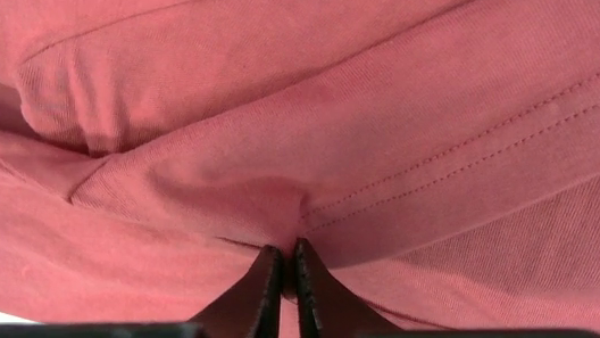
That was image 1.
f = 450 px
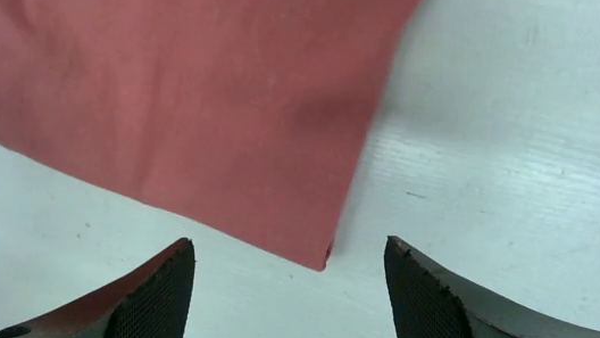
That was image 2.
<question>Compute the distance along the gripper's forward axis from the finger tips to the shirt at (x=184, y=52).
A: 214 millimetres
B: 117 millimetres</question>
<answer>B</answer>
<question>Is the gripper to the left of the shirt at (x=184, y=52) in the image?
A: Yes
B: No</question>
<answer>B</answer>
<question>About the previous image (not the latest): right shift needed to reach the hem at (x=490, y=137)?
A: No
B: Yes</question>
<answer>B</answer>
